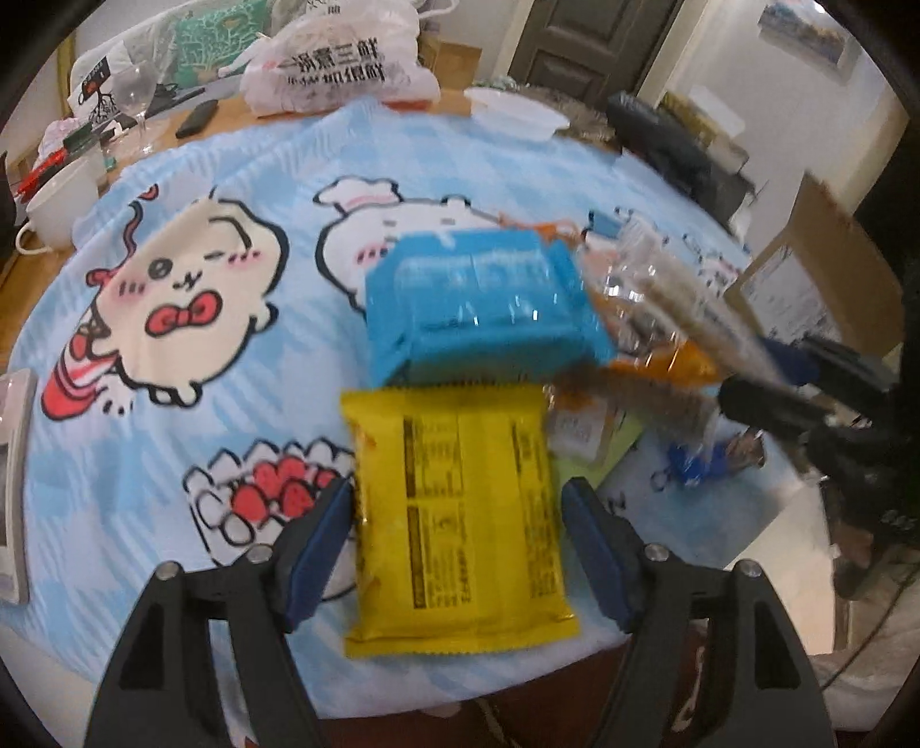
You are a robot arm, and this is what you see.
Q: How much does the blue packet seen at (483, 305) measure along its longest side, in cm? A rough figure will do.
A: around 10 centimeters
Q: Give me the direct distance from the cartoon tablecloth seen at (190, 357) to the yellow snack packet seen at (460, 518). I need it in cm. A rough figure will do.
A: I get 14 centimeters.
